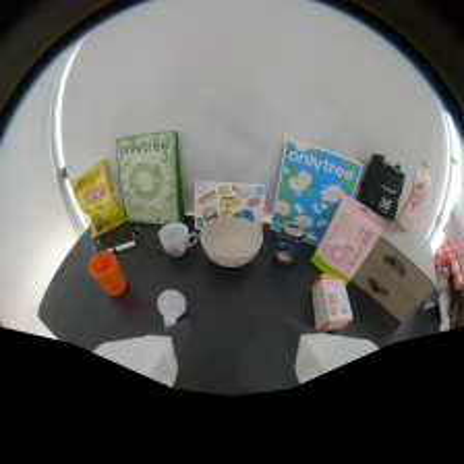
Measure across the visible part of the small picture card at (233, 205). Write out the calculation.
True span ≈ 20.2 cm
Opposite edges: (195, 205), (264, 205)
Apparent span = 264 − 195 = 69 px
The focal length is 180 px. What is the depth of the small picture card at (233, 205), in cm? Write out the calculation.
Distance = focal length × true span / apparent span = 180 × 20.2 / 69 = 52.7 cm
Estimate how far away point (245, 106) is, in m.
0.358
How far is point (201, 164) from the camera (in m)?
0.475
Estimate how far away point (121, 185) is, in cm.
48.3
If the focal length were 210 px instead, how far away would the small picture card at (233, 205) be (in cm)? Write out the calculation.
Distance = focal length × true span / apparent span = 210 × 20.2 / 69 = 61.5 cm
